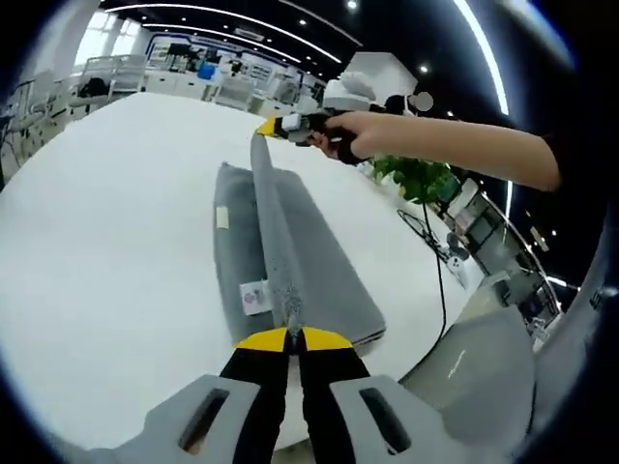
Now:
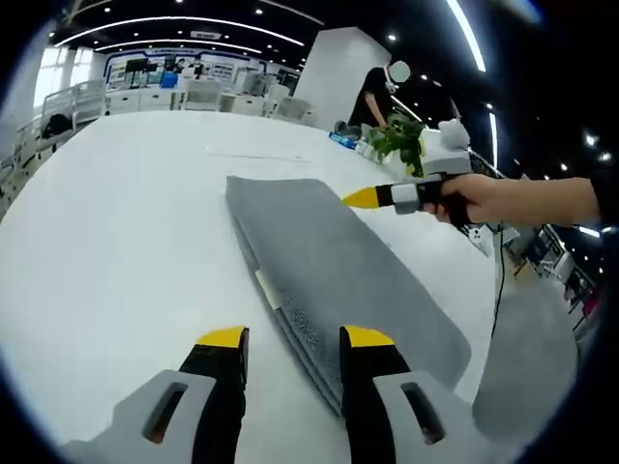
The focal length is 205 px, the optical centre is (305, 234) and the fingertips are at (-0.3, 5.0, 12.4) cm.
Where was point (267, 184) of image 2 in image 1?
[250, 171]
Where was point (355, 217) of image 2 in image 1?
[315, 208]
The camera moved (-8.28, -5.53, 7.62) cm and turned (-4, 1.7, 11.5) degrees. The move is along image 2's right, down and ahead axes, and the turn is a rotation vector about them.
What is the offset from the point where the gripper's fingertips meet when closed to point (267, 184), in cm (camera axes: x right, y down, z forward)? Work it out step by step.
In image 1: (250, 171)
Lens distortion: too large to triangulate
Estimated depth ≈ 31.9 cm
Right of the camera ≈ -6.1 cm
Down from the camera ≈ -8.1 cm
Offset = (right, down, depth) - fingertips = (-6.1, -8.1, 31.9) - (-0.3, 5.0, 12.4) = (-5.8, -13.1, 19.5) cm
Between the fingers? no
